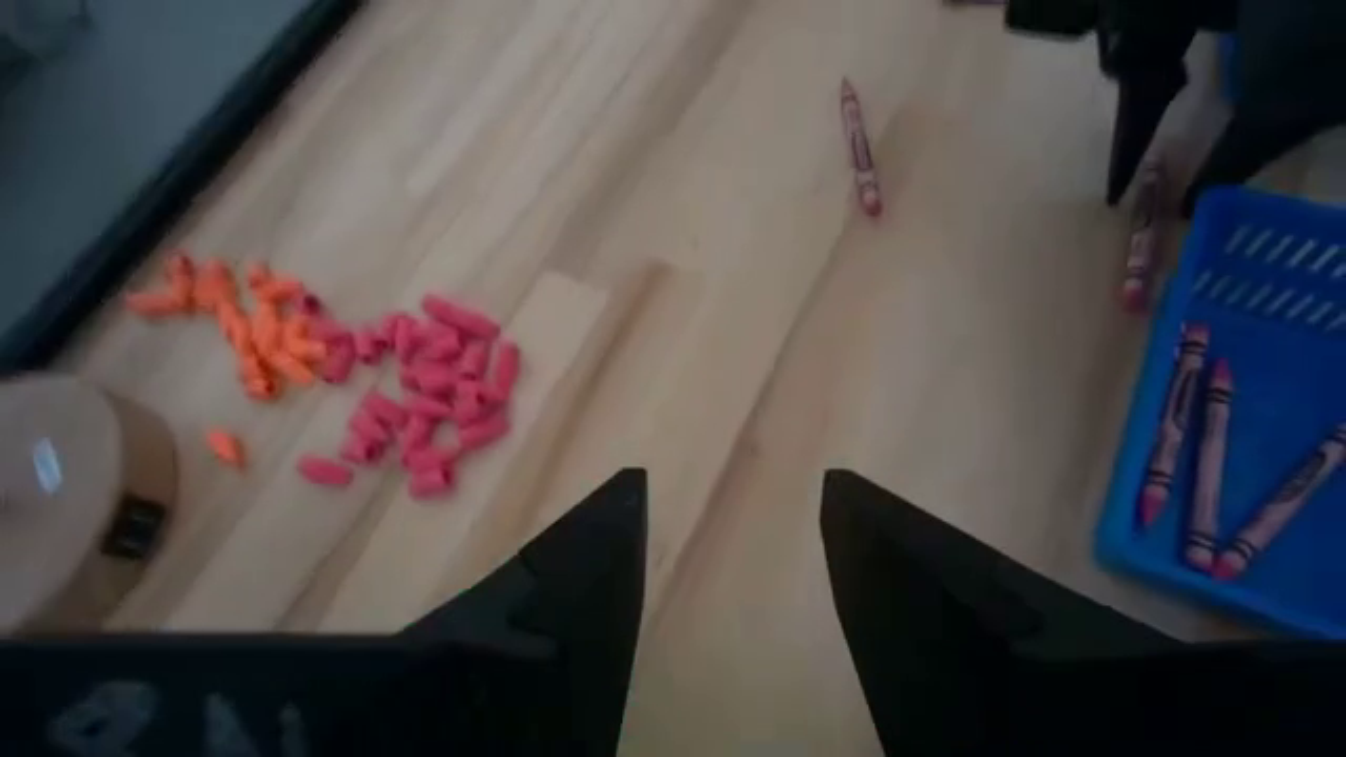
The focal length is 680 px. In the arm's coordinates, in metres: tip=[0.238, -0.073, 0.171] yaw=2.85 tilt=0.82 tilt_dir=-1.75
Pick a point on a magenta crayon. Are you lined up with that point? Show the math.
Magenta crayon: pixel (1277, 512)
Going straight down, the gripper lands at: (757, 634)
Error right in the image: about 0.193 m
Error up in the image: about 0.037 m
Image right, in the arm's axes = (cos(yaw), sin(yaw)) = (cos(2.85), sin(2.85)) = (-0.958, 0.287)
Image up, in the arm's axes = (-sin(yaw), cos(yaw)) = (-0.287, -0.958)
Move = error right * image right + error up * image up = 0.193 * (-0.958, 0.287) + 0.037 * (-0.287, -0.958) = (-0.196, 0.020) m
New position = tip + move = (0.238, -0.073) + (-0.196, 0.020) = (0.042, -0.053) m
Distance to move = sqrt((-0.196)^2 + 0.020^2) = 0.197 m
Lined up (within 0.02 m)? 0.197 >= 0.02, so no
